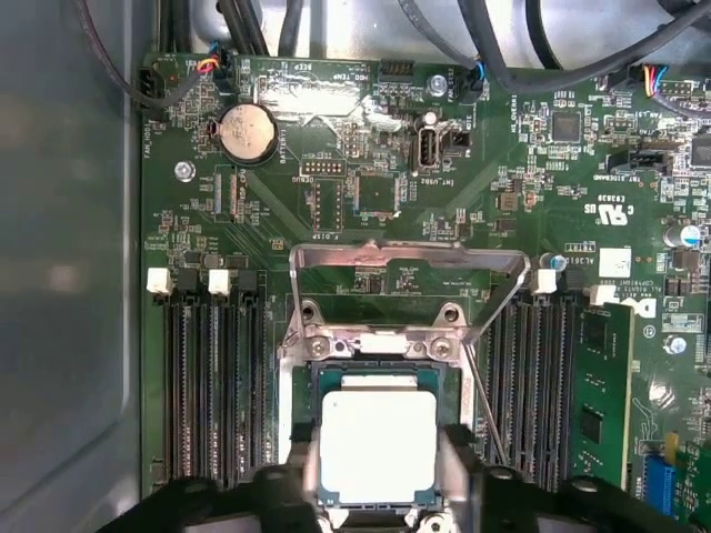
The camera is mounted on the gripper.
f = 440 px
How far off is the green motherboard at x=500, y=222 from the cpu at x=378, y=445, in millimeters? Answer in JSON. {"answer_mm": 97}
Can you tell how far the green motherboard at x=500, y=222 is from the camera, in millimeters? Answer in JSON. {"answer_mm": 171}
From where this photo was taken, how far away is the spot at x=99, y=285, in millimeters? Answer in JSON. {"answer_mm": 143}
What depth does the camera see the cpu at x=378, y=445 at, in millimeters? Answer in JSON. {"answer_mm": 161}
